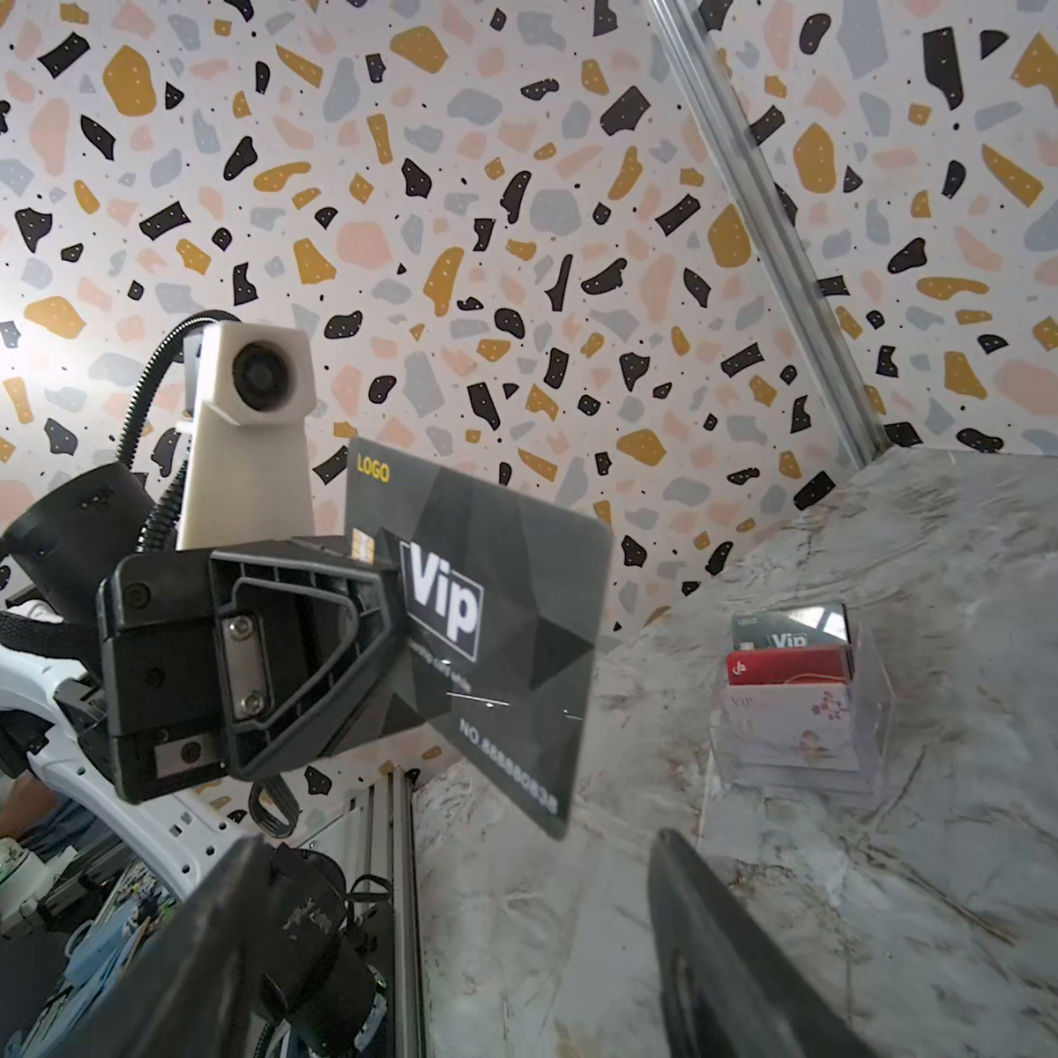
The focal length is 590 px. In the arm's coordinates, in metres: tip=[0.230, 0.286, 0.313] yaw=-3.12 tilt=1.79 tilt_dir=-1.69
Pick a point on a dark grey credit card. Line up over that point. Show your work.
Dark grey credit card: at (502, 560)
Spot straight below the gripper: below the picture
Gap right in the picture ≈ 0.028 m
Gap up in the picture ≈ 0.021 m
Picture right, in the arm's axes = (cos(yaw), sin(yaw)) = (cos(-3.12), sin(-3.12)) = (-1.000, -0.022)
Picture up, in the arm's axes = (-sin(yaw), cos(yaw)) = (0.022, -1.000)
Move = gap right × picture right + gap up × picture up = 0.028 × (-1.000, -0.022) + 0.021 × (0.022, -1.000) = (-0.028, -0.022) m
New position = tip + move = (0.230, 0.286) + (-0.028, -0.022) = (0.202, 0.264) m
Length of the move = √((-0.028)² + (-0.022)²) = 0.036 m
Lined up to begin with (within 0.02 m)? 0.036 ≥ 0.02, so no
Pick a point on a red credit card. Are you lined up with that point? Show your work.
Red credit card: at (808, 663)
Spot straight below the gripper: below the picture
Gap right in the picture ≈ 0.169 m
Gap up in the picture ≈ 0.318 m
Picture right, in the arm's axes = (cos(yaw), sin(yaw)) = (cos(-3.12), sin(-3.12)) = (-1.000, -0.022)
Picture up, in the arm's axes = (-sin(yaw), cos(yaw)) = (0.022, -1.000)
Move = gap right × picture right + gap up × picture up = 0.169 × (-1.000, -0.022) + 0.318 × (0.022, -1.000) = (-0.162, -0.322) m
New position = tip + move = (0.230, 0.286) + (-0.162, -0.322) = (0.068, -0.036) m
Length of the move = √((-0.162)² + (-0.322)²) = 0.360 m
Lined up (within 0.02 m)? 0.360 ≥ 0.02, so no
